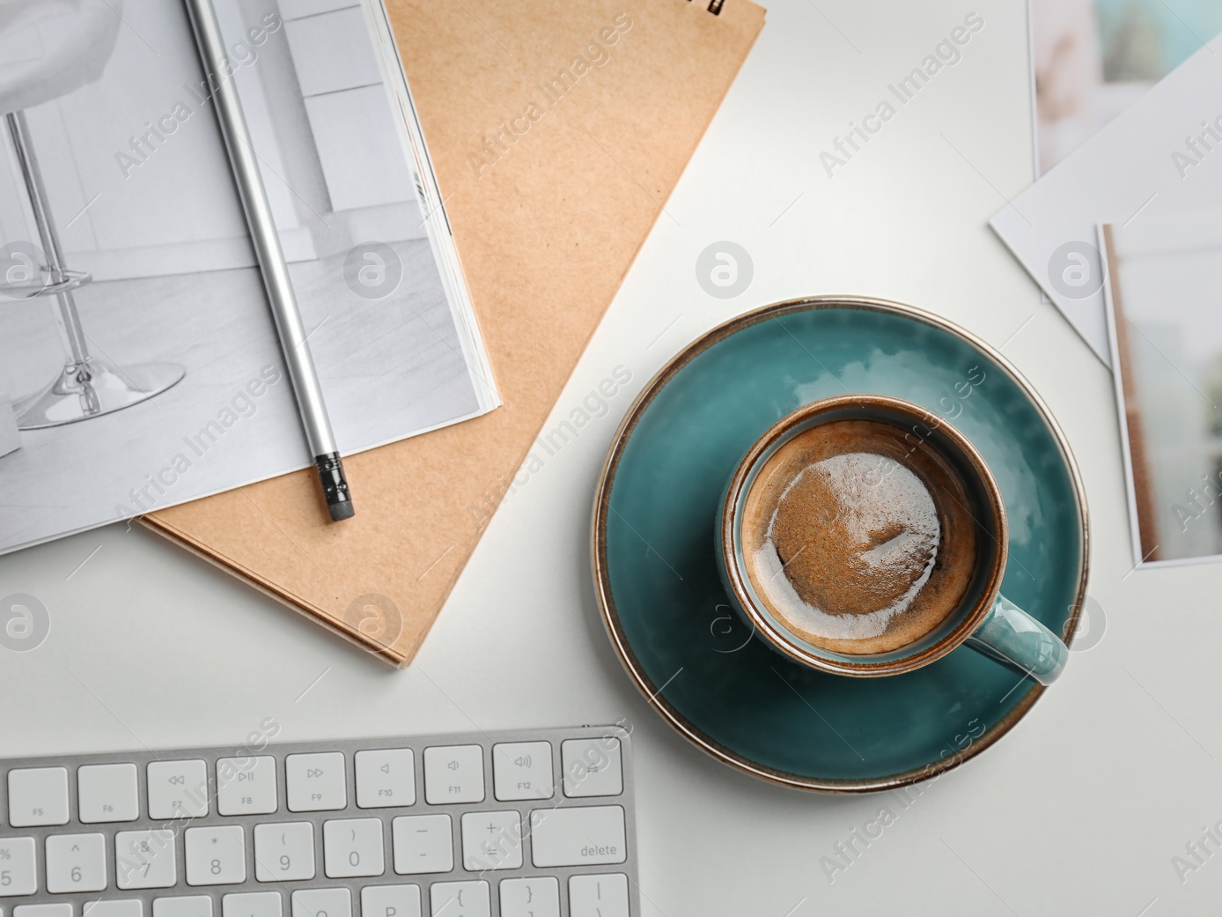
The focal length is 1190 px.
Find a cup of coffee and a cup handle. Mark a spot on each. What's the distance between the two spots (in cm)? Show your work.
Cup of coffee: at (873, 543), depth ≈ 31.0 cm
Cup handle: at (1020, 642), depth ≈ 29.8 cm
Difference across the image ≈ 4.1 cm
Depth difference = 31.0 − 29.8 = 1.2 cm
Total distance = √(difference across the image² + depth difference²) = √(4.1² + 1.2²) = 4.3 cm
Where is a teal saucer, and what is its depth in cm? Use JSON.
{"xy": [690, 593], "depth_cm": 33.0}
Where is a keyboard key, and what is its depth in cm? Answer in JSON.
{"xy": [577, 836], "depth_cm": 32.9}
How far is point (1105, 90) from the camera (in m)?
0.355
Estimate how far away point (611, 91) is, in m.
0.344
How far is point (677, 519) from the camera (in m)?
0.330
